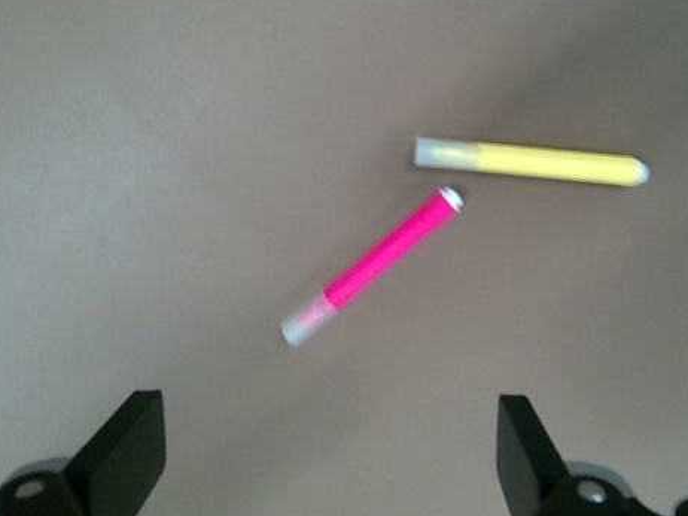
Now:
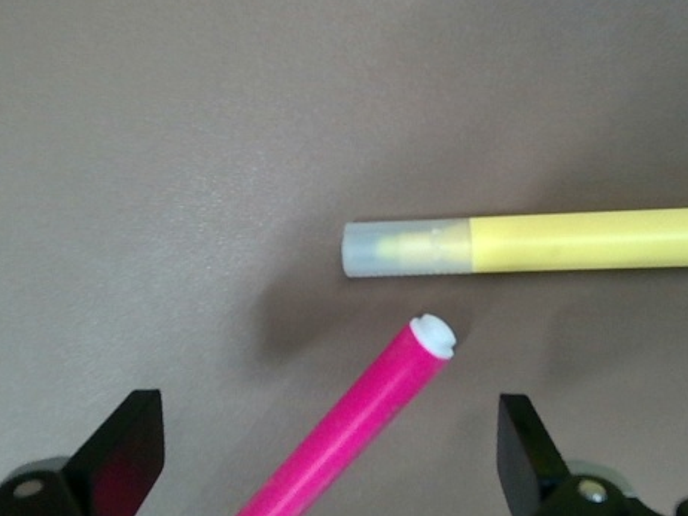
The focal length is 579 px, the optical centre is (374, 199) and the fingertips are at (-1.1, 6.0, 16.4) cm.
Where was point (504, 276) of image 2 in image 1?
[491, 174]
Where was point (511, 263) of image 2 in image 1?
[496, 168]
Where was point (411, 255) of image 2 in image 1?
[449, 158]
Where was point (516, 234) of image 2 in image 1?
[500, 153]
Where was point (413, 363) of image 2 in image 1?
[443, 211]
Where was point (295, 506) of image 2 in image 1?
[371, 276]
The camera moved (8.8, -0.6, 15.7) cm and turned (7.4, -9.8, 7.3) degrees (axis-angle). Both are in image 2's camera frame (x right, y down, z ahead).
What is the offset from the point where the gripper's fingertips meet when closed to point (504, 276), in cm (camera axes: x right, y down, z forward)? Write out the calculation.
Match in image 1: (491, 174)
Lens distortion: small
Without the rotation = (491, 174) rotated by (-7.4, 9.8, -7.3) degrees = (599, 228)
Parallax in x = 599 - 504 = 95 px
Pixels from centre = 599 - 374 = 225 px
Depth = (focal length * move right - pixels from centre * move ahead) / parallax = (579 * 8.8 - 225 * 15.7) / 95 = (5095.2 - 3532.5) / 95 = 1562.7 / 95 = 16.4 cm
Right of the camera = (x - centre x) * depth / focal length = (504 - 374) * 16.4 / 579 = 3.7 cm
Down from the camera = (y - centre y) * depth / focal length = (276 - 199) * 16.4 / 579 = 2.2 cm
From the fingertips = (right, down, depth) - fingertips = (3.7, 2.2, 16.4) - (-1.1, 6.0, 16.4) = (4.8, -3.8, 0.0) cm
Would closing now pinch that exact spot? no
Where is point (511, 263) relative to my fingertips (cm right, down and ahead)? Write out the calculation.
Match in image 1: (496, 168)
Lens distortion: small
Without the rotation = (496, 168) rotated by (-7.4, 9.8, -7.3) degrees = (604, 221)
Parallax in x = 604 - 511 = 93 px
Pixels from centre = 604 - 374 = 230 px
Depth = (focal length * move right - pixels from centre * move ahead) / parallax = (579 * 8.8 - 230 * 15.7) / 93 = (5095.2 - 3611) / 93 = 1484.2 / 93 = 16.0 cm
Right of the camera = (x - centre x) * depth / focal length = (511 - 374) * 16.0 / 579 = 3.8 cm
Down from the camera = (y - centre y) * depth / focal length = (263 - 199) * 16.0 / 579 = 1.8 cm
From the fingertips = (right, down, depth) - fingertips = (3.8, 1.8, 16.0) - (-1.1, 6.0, 16.4) = (4.9, -4.2, -0.4) cm
Would closing now pinch that exact spot? no
